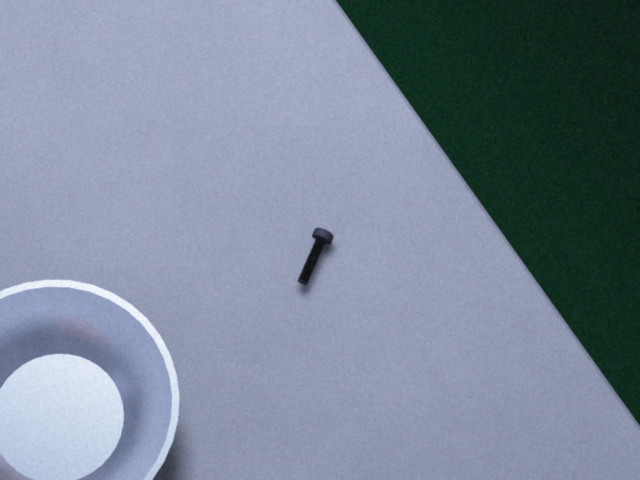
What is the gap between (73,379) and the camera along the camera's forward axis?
875 mm

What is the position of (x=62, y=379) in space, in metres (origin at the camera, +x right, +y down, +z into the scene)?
(-0.115, 0.062, 0.875)

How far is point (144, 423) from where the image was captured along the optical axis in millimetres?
861

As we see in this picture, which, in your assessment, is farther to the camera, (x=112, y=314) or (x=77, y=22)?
(x=77, y=22)

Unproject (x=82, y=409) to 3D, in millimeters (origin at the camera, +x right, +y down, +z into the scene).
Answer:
(-105, 75, 871)

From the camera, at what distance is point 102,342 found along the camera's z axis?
2.865 ft

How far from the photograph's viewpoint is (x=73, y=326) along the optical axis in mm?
874

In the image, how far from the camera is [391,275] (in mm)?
894

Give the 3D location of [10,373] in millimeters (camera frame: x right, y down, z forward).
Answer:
(-138, 60, 875)

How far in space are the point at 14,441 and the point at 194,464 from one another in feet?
0.26

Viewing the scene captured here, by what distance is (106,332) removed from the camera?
87.1 centimetres

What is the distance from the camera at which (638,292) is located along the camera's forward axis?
4.360 ft

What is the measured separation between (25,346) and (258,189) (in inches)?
5.08

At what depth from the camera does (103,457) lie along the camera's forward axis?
864 mm

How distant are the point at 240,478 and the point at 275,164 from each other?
0.15m

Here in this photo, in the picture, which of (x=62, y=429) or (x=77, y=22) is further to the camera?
(x=77, y=22)

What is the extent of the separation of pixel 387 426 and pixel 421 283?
68 mm

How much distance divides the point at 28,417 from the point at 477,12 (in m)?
0.55

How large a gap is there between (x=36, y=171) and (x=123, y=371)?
10.7 cm

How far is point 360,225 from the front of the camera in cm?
90.2
